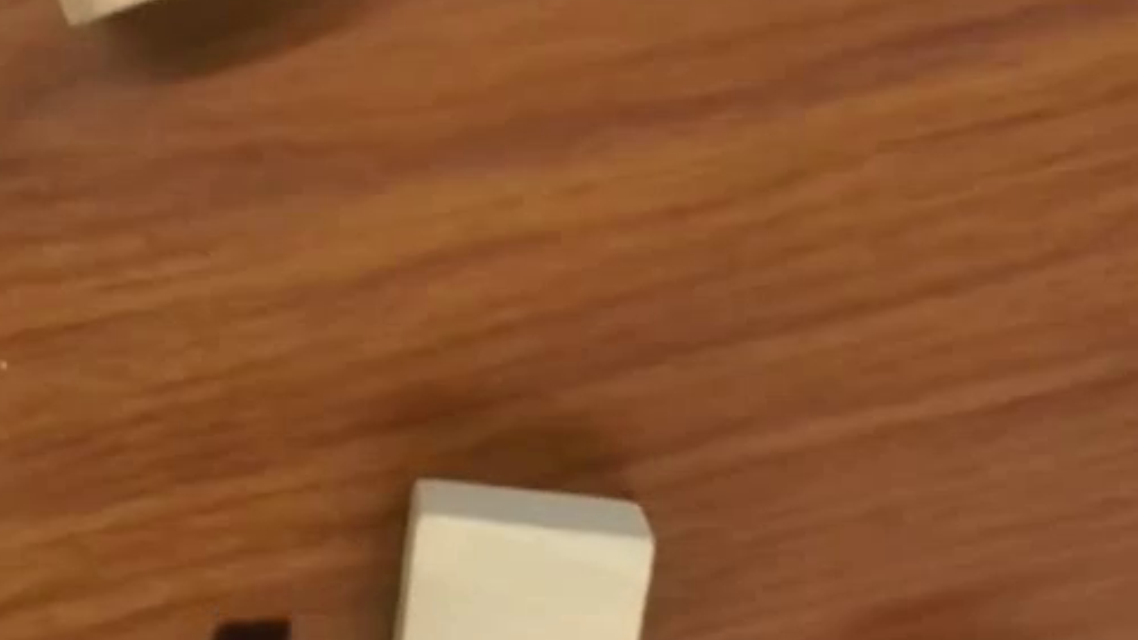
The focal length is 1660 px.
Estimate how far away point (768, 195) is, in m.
0.208
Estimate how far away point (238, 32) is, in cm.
20.0
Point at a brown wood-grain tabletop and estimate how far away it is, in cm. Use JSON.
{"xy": [946, 197], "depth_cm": 20.9}
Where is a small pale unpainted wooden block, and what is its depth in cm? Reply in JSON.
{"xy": [523, 620], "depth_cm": 20.6}
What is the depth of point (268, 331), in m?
0.211
